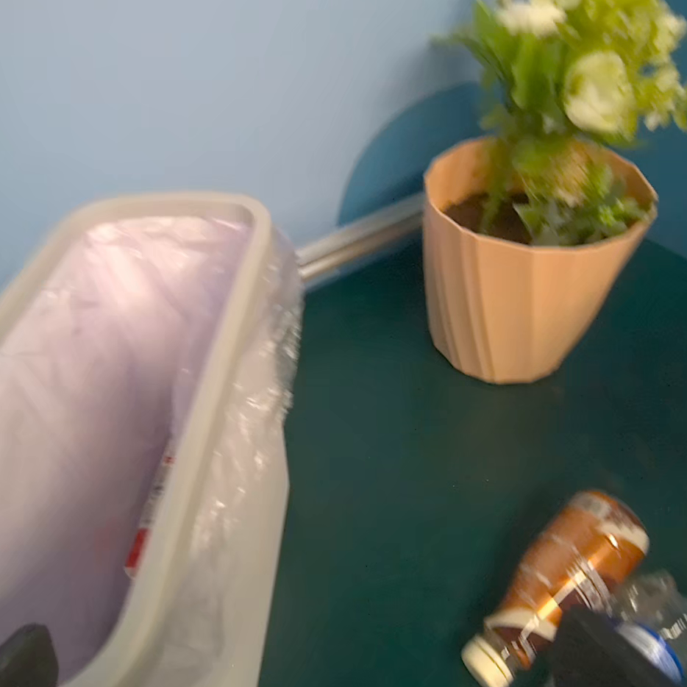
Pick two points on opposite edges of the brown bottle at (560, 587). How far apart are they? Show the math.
Actual span ≈ 16.3 cm
Edges: (482, 684), (626, 506)
Apparent span = √((626 − 482)² + (684 − 506)²) = 229 px
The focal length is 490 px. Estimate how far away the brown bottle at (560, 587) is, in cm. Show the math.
Depth = focal length × actual span / apparent span = 490 × 16.3 / 229 = 34.9 cm
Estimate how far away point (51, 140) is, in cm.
40.6
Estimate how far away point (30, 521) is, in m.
0.263
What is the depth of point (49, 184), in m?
0.425
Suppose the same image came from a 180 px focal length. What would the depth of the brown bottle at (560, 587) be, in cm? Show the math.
Depth = focal length × actual span / apparent span = 180 × 16.3 / 229 = 12.8 cm
